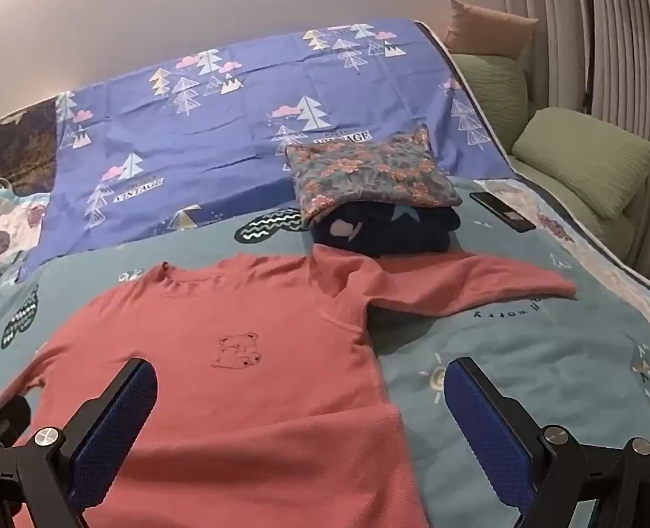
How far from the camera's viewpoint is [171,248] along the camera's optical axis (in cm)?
56.0

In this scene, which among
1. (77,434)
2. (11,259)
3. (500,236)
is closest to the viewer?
(77,434)

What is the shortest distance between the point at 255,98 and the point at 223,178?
36.9cm

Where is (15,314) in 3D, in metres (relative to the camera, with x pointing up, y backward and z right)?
(-0.117, -0.564, -0.685)

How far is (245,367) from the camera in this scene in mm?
327

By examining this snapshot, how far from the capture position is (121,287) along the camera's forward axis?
459 mm

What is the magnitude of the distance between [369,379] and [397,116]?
0.949 m

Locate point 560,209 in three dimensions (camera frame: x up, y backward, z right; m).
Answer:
(0.138, -0.776, 0.619)

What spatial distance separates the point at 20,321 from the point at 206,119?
81.6 centimetres

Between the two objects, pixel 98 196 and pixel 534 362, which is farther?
pixel 98 196

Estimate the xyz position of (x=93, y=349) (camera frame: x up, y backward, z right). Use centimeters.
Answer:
(-10.6, -35.9, -28.0)

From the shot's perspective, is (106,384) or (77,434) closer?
(77,434)

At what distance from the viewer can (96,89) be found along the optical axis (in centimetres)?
104.4

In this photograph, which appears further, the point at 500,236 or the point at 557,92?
the point at 557,92

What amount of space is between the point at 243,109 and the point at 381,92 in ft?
1.493

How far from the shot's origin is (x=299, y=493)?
214mm

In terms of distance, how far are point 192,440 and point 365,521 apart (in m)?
0.142

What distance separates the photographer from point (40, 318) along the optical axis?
0.512 m

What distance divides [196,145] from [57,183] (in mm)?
566

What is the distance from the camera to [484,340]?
0.327 metres

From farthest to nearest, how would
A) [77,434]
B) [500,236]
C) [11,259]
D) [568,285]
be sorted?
[11,259], [500,236], [568,285], [77,434]

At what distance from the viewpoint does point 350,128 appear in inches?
39.59

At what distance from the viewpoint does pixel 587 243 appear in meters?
0.635
